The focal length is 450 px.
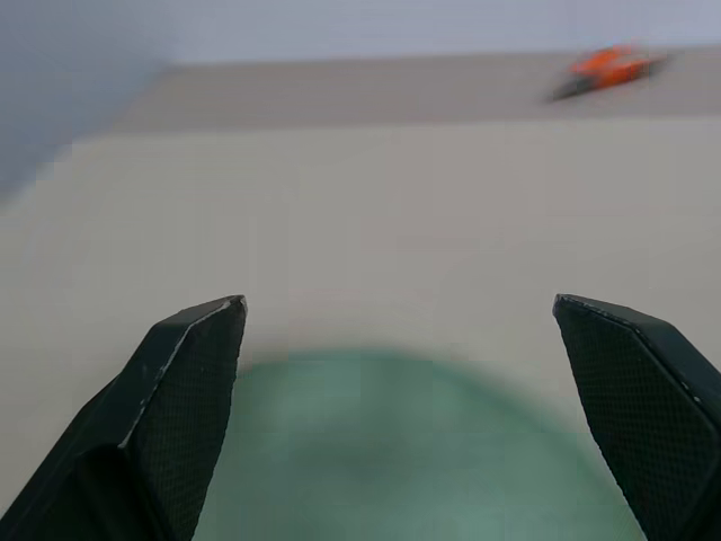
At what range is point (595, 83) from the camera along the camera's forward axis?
41.9 cm

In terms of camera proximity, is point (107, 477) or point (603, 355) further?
point (603, 355)

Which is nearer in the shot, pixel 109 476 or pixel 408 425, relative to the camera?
pixel 109 476

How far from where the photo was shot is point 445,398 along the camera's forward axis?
0.161 m

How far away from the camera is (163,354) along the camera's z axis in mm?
68

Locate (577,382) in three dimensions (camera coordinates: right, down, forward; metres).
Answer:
(0.045, 0.022, 0.091)

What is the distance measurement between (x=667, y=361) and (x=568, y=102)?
0.398 meters

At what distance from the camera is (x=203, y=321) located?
0.258ft

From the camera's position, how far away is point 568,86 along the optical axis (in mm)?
416

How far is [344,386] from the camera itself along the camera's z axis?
0.546 ft

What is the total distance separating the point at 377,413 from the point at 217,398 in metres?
0.087

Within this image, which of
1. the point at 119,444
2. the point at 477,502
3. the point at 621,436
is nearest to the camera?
the point at 119,444

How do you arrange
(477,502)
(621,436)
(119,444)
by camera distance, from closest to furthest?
(119,444)
(621,436)
(477,502)

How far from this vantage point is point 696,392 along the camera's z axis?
0.061 m

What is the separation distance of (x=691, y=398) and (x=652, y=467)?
1.4 centimetres

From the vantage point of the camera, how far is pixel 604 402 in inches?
3.19

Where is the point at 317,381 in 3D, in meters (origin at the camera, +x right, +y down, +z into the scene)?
(-0.016, 0.041, 0.168)

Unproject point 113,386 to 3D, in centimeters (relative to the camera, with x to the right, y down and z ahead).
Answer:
(-3.5, 1.6, 6.3)

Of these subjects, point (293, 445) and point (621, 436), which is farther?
point (293, 445)

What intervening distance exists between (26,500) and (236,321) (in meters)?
0.045

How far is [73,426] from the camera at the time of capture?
0.060 m

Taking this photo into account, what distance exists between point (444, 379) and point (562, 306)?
7.7cm

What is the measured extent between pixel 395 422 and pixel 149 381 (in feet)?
0.354
